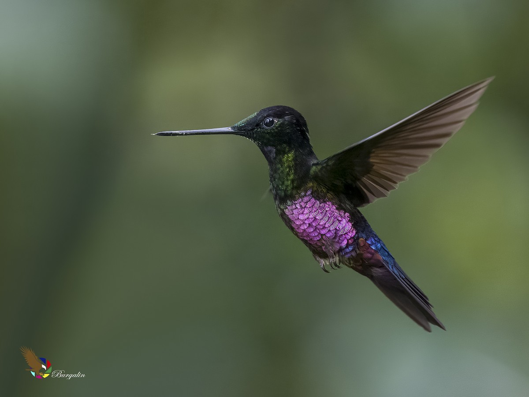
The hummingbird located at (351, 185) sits 32.5 centimeters from the camera.
